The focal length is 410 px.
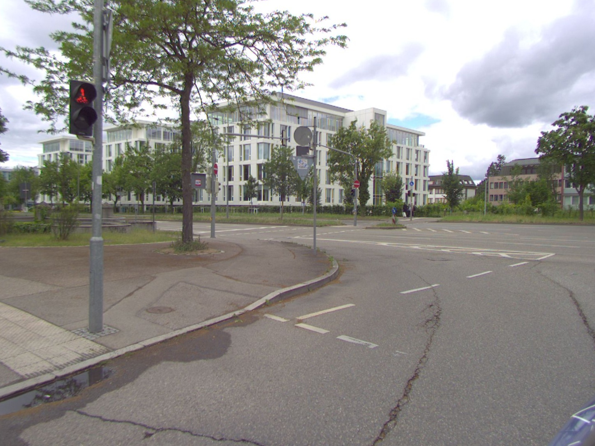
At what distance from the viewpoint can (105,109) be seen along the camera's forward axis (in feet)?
15.2

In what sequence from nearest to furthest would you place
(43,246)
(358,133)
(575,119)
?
(43,246) → (575,119) → (358,133)

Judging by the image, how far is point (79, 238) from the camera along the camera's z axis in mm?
14171

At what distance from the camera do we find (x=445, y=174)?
5416 cm

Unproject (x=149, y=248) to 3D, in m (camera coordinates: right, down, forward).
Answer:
(-4.66, 0.76, 12.47)

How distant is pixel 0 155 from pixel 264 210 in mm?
45741

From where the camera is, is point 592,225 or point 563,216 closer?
point 592,225

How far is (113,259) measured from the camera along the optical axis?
9575 mm

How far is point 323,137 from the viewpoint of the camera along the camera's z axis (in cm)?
7995

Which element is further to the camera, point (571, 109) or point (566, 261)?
point (571, 109)

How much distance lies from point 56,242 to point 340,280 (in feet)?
33.3

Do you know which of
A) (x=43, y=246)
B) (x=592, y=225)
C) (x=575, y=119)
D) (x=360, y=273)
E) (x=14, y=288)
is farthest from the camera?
(x=575, y=119)

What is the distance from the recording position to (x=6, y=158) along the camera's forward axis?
20591mm

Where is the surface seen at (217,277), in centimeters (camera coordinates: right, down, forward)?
(-157, 103, 790)

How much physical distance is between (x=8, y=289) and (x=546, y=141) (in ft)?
125

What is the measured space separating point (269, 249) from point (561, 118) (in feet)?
106

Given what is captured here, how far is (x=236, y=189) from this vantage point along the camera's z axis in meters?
73.2

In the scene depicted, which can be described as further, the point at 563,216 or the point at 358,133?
the point at 358,133

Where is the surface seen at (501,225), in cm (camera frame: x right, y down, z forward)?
(1445, 19, 3079)

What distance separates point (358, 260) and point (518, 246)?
844 centimetres

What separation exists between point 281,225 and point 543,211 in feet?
85.1

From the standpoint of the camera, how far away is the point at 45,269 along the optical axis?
7907 millimetres

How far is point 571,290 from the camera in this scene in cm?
834
